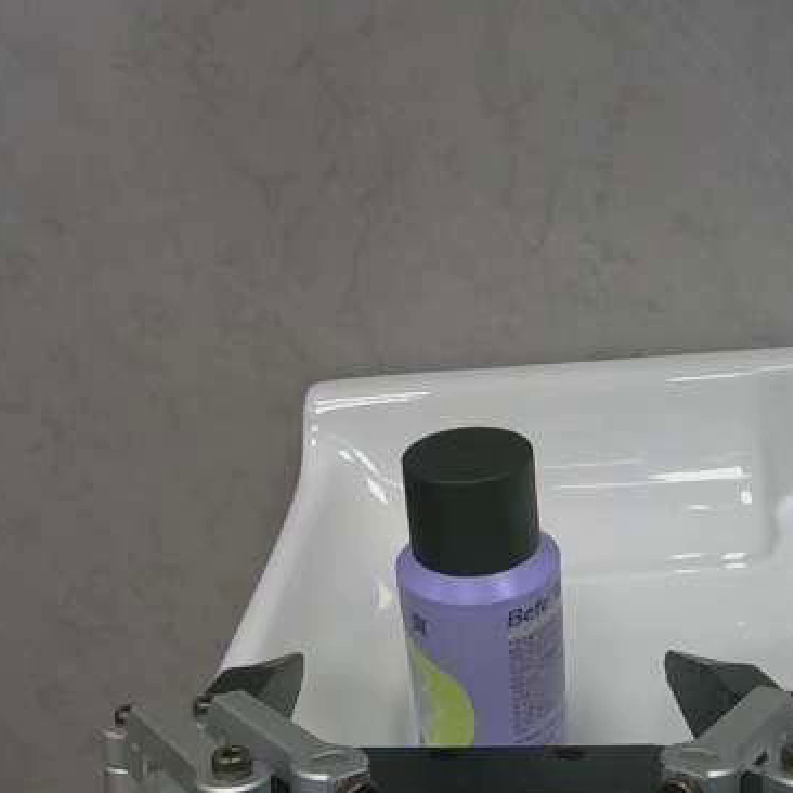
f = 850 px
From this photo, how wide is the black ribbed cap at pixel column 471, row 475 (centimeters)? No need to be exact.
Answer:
roughly 3 cm
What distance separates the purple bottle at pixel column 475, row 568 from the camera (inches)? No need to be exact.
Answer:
8 in.
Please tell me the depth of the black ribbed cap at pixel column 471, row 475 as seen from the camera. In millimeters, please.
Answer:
Around 204 mm.
